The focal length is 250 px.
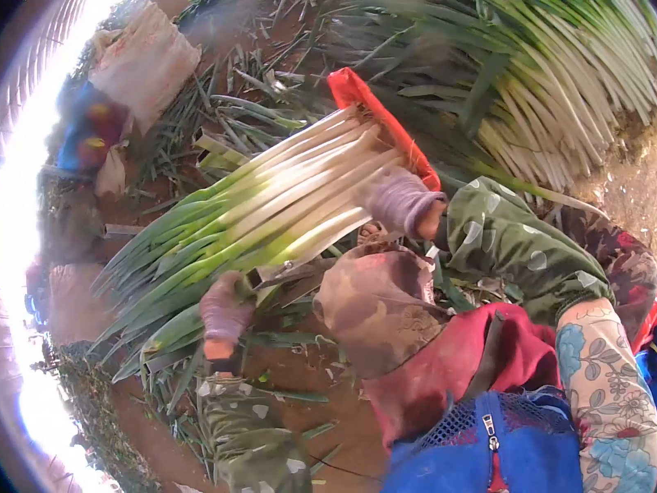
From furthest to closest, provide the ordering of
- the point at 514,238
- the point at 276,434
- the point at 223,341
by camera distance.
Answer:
the point at 223,341 > the point at 276,434 > the point at 514,238

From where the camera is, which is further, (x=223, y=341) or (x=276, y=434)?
(x=223, y=341)

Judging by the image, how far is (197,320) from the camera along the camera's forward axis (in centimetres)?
42.6

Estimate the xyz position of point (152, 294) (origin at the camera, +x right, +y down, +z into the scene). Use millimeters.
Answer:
(-425, 109, 488)

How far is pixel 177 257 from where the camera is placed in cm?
48.4

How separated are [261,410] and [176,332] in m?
0.237

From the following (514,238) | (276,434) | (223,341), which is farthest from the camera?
(223,341)

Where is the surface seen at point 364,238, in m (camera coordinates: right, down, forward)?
(0.096, -0.020, 0.674)

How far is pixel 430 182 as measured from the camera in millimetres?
345

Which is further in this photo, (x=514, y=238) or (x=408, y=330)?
(x=408, y=330)

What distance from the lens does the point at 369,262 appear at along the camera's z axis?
29.9cm

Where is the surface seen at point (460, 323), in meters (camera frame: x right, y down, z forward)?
(0.179, 0.107, 0.300)

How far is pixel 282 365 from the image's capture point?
798 mm

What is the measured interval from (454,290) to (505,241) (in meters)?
0.447

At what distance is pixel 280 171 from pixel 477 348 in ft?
1.519

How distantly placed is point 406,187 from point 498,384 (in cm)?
31.8

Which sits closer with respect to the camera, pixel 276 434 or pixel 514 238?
pixel 514 238

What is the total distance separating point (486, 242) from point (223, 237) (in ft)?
1.484

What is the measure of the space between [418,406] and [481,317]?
0.164 m

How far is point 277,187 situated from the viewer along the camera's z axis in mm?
468

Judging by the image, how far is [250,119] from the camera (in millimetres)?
910

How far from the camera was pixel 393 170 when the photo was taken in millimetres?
379

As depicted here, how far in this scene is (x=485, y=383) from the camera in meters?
0.267
